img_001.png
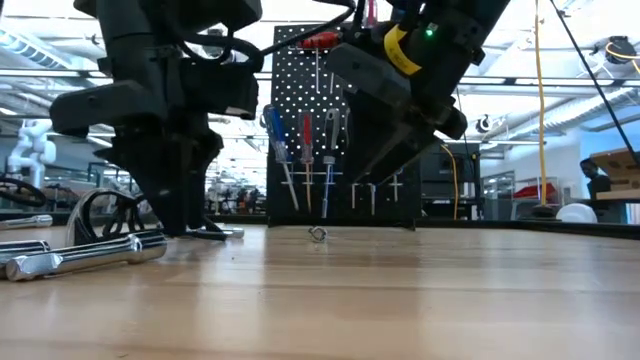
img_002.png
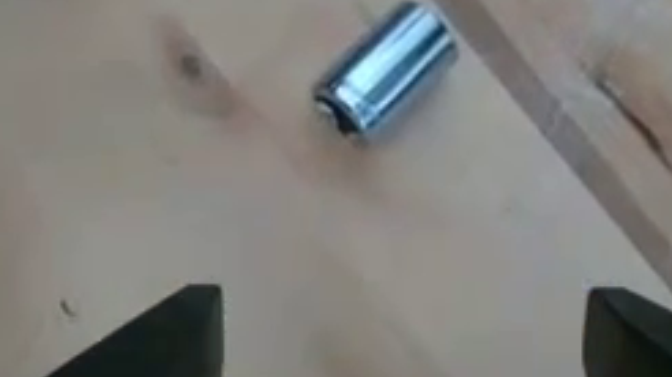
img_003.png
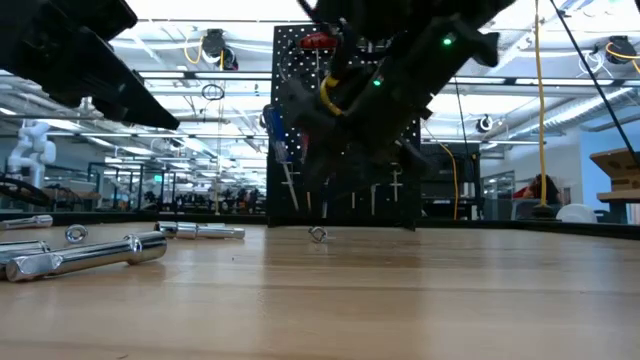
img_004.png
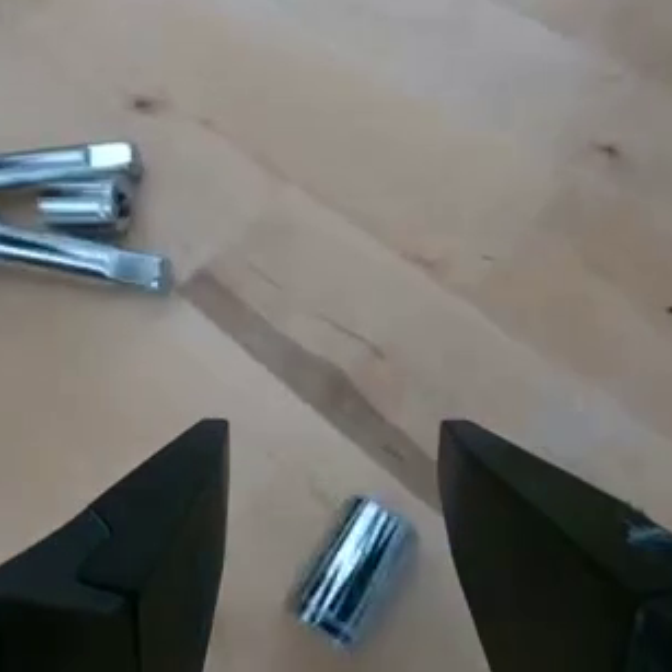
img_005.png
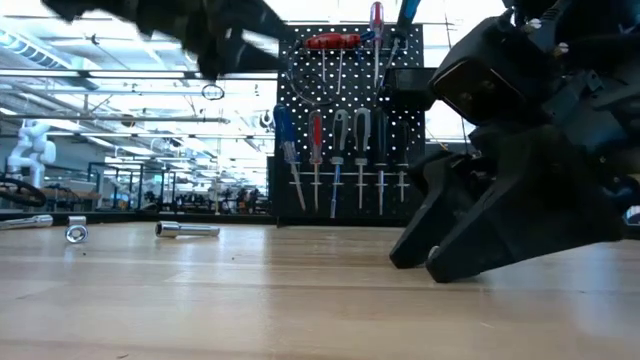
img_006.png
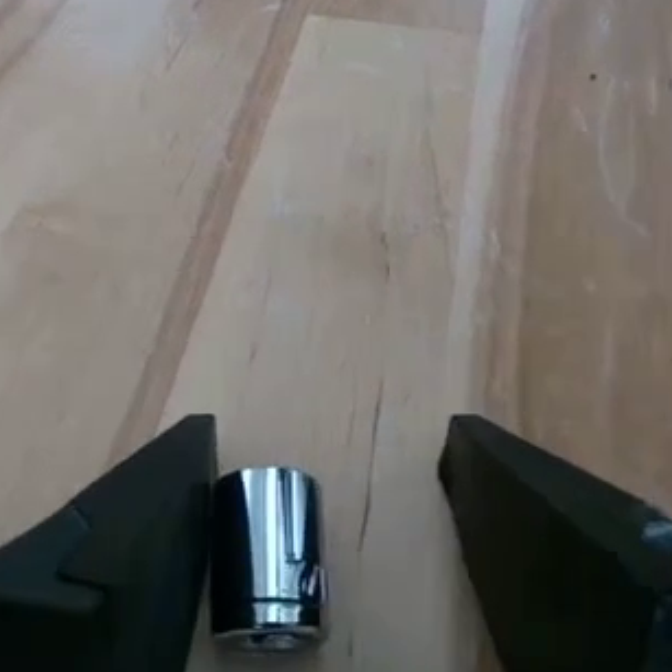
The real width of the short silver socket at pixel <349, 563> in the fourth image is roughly 1.6 centimetres.
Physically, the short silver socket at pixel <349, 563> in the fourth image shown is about 2.6 centimetres in length.
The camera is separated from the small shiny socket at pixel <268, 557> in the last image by 7.0 centimetres.
